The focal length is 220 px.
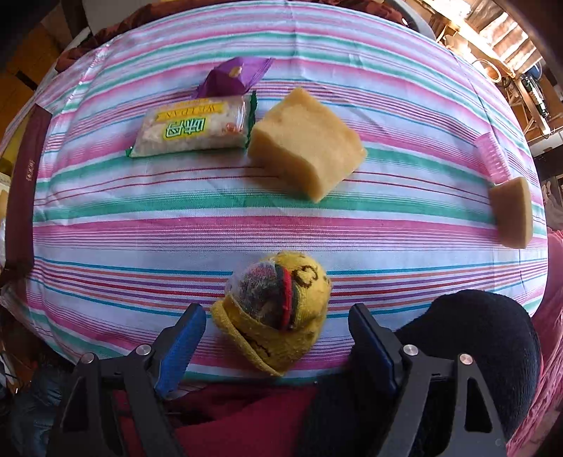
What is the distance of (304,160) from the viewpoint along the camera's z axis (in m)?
0.120

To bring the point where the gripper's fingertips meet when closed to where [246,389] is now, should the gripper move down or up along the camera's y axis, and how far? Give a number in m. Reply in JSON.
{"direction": "down", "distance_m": 0.070}

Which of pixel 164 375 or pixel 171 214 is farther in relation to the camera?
pixel 171 214

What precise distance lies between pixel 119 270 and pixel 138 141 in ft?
0.348

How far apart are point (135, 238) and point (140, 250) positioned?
11 mm

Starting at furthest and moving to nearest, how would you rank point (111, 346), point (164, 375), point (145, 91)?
1. point (145, 91)
2. point (111, 346)
3. point (164, 375)

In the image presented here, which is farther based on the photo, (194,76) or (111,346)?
(194,76)

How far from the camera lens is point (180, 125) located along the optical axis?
5.26 inches

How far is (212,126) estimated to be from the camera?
0.442 feet

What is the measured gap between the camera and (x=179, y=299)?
141 mm

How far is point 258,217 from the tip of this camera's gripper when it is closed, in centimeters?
6.1

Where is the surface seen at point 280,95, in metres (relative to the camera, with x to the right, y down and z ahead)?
(0.004, -0.135, 0.161)

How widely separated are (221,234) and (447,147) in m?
0.244

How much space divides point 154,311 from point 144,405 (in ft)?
0.364

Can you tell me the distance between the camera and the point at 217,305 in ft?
0.378

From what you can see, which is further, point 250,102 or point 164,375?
point 250,102

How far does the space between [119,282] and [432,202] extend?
0.276 meters

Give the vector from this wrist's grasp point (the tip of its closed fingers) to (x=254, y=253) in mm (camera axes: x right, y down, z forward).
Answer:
(-17, -31, 17)

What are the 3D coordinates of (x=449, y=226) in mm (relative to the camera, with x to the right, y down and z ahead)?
(158, -17, 152)

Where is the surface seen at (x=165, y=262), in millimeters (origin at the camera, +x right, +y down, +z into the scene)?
(-82, 13, 144)

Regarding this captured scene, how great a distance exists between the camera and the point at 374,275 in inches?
5.75

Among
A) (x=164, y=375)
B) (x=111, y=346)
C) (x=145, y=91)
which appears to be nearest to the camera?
(x=164, y=375)

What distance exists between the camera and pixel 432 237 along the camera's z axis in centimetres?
15.0

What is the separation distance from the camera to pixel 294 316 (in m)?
0.096

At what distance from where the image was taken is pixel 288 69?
0.539ft

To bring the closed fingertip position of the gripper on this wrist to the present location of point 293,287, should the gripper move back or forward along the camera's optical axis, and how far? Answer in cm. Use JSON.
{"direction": "back", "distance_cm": 3.4}

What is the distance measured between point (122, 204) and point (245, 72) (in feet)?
0.487
